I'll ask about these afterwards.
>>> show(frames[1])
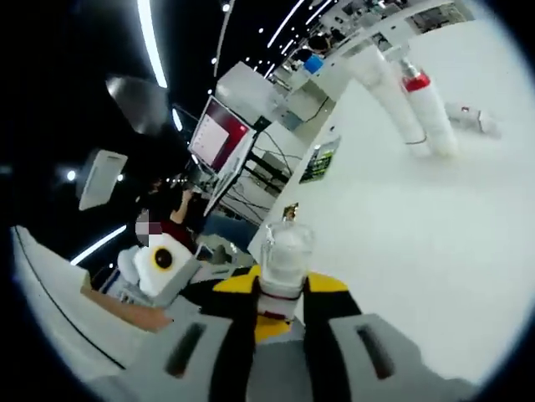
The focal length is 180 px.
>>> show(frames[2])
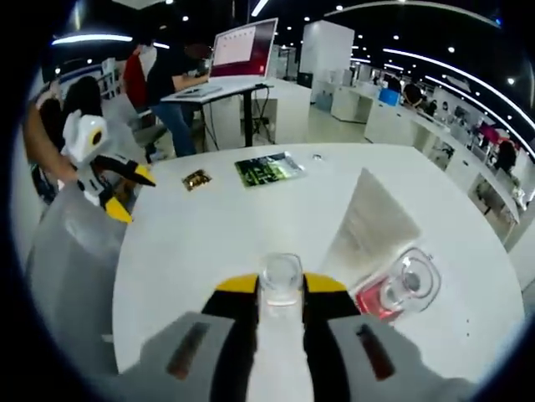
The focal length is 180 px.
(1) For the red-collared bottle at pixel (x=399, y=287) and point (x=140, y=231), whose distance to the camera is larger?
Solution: point (x=140, y=231)
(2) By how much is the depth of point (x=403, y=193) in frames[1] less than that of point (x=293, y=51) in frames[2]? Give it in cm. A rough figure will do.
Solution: 379
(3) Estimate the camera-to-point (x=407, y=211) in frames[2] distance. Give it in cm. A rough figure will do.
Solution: 35
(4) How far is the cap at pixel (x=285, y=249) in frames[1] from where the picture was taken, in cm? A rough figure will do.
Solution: 11
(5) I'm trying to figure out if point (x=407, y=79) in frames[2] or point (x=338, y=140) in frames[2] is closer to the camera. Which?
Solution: point (x=338, y=140) in frames[2]
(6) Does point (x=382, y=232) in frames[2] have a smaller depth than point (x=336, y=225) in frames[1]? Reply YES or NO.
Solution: YES
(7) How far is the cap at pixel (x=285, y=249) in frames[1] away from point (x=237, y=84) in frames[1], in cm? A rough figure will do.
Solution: 518
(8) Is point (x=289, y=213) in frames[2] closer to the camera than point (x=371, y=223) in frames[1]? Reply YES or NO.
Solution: NO
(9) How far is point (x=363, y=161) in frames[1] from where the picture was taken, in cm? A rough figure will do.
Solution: 34
